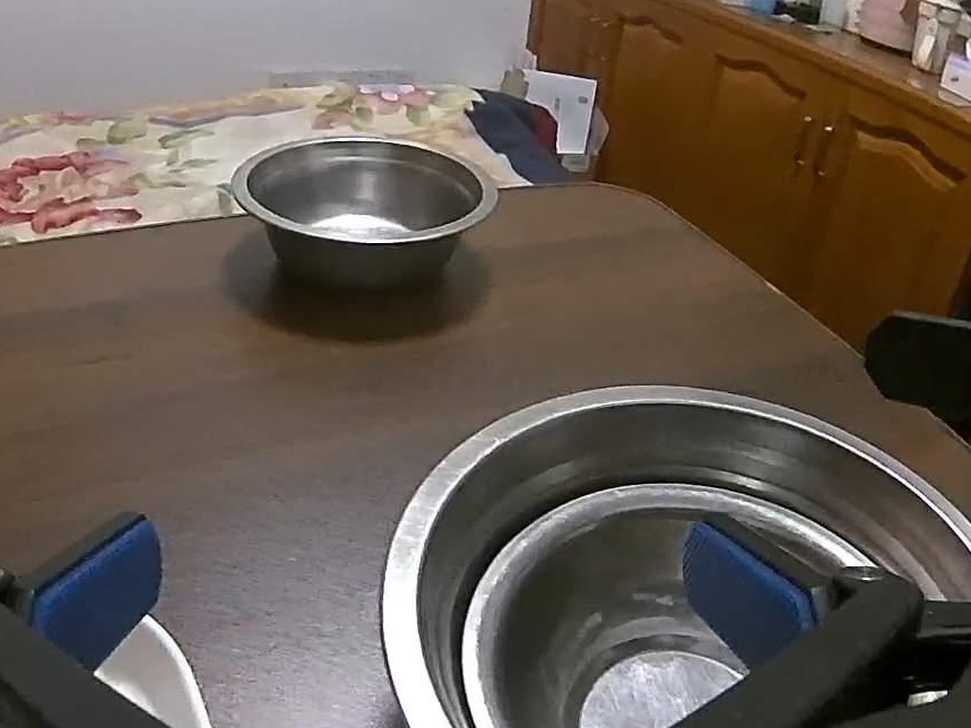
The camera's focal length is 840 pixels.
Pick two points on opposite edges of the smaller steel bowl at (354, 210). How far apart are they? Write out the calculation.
Real size ~ 10.9 cm
Edge pixels: (244, 212), (490, 212)
Size in the image = 490 - 244 = 246 px
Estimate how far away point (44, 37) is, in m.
1.804
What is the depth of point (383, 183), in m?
0.444
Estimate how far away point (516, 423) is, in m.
0.215
